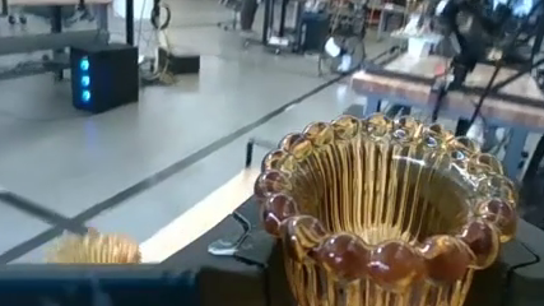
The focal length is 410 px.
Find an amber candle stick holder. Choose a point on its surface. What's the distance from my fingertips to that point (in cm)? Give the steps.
Where the fingertips would meet: pixel (363, 191), depth: about 11.0 cm
Amber candle stick holder: pixel (386, 196), depth: about 9.5 cm
Forward = object depth - fingertip depth = 9.5 - 11.0 = -1.5 cm
Right of the fingertips: about 0.4 cm
Down from the fingertips: about -0.1 cm
Straight-line distance = sqrt(forward^2 + right^2 + down^2) = sqrt((-1.5)^2 + 0.4^2 + (-0.1)^2) = 1.6 cm
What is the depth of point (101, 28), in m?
3.551
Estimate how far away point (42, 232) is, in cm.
190.1
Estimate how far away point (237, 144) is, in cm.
316.5
